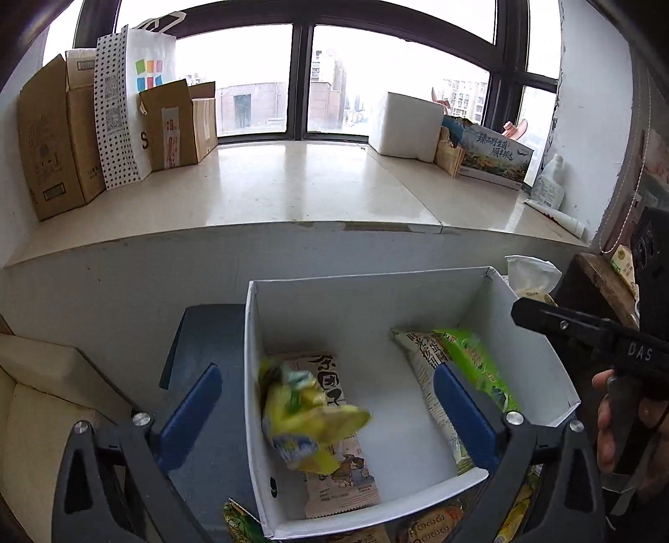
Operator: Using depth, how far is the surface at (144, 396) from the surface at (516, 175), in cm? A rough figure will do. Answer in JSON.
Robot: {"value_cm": 130}
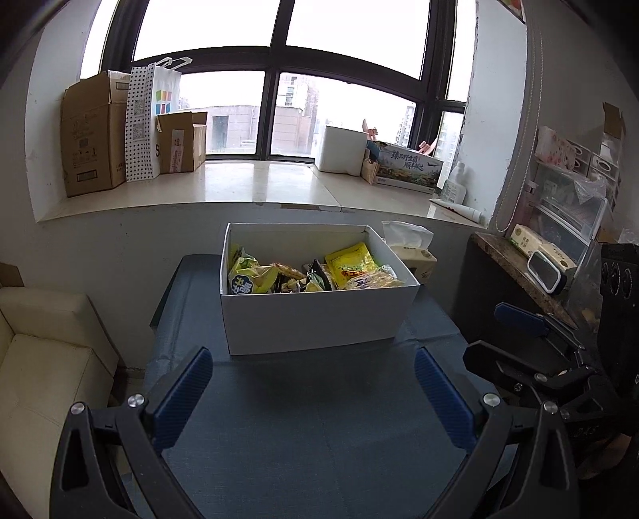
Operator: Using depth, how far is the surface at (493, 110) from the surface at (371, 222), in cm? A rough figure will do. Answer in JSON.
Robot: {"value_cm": 67}
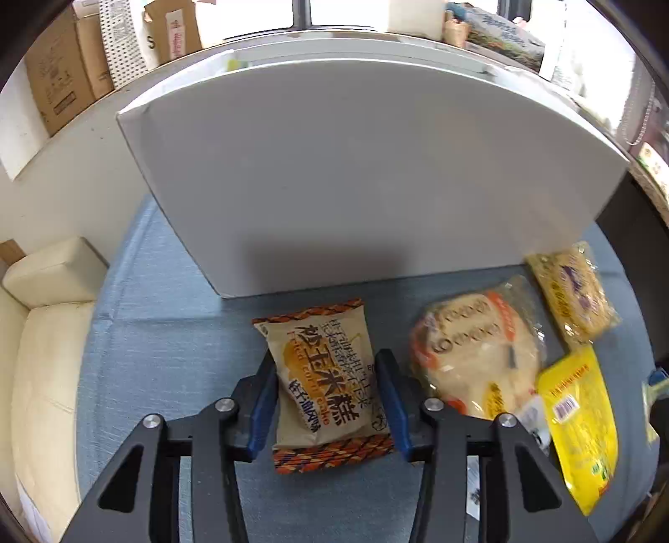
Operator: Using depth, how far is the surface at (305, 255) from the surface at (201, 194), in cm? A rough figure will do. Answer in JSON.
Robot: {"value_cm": 6}
